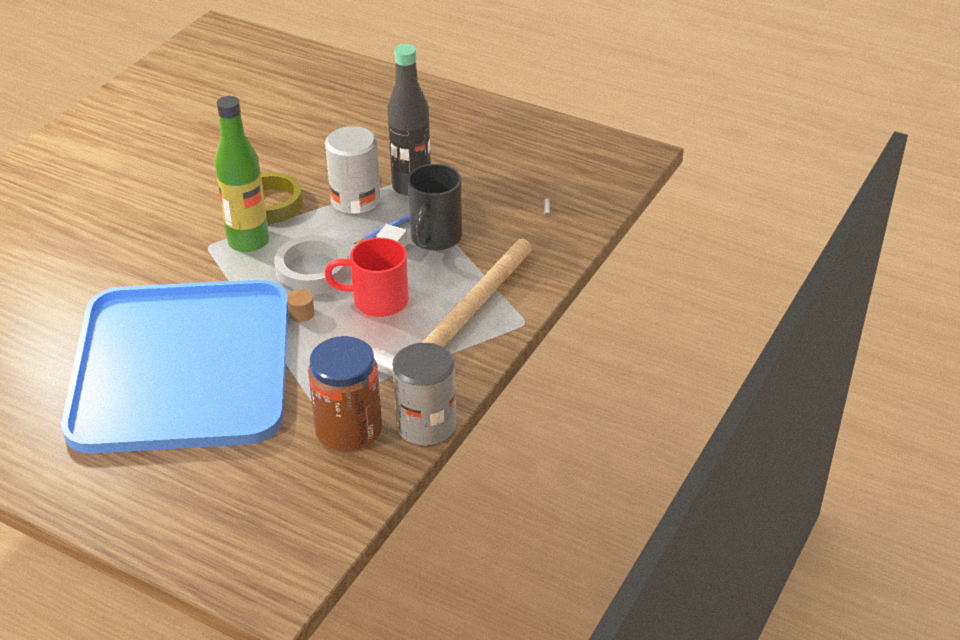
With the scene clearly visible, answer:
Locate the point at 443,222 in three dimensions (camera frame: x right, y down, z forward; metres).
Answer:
(-0.051, -0.137, 1.943)

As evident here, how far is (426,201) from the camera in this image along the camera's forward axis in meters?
1.92

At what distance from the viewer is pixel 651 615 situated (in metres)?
1.45

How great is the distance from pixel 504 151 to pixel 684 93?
153.7cm

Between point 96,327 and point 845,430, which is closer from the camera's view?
point 96,327

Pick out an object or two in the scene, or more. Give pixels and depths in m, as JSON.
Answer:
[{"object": "can", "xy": [424, 393], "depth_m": 1.622}]

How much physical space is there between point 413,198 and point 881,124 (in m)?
1.91

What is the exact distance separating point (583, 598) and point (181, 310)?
2.977 ft

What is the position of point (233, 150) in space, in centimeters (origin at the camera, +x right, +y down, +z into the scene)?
(-33.3, -22.9, 187.1)

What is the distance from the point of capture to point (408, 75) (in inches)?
76.92

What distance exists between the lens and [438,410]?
1.65 m

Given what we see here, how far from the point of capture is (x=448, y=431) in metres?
1.68

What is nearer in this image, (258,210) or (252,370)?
(252,370)

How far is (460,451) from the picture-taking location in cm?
263.2

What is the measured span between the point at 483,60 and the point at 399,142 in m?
1.76

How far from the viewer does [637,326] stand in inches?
114.12

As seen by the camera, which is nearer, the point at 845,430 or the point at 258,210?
the point at 258,210

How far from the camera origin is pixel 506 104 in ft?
7.42
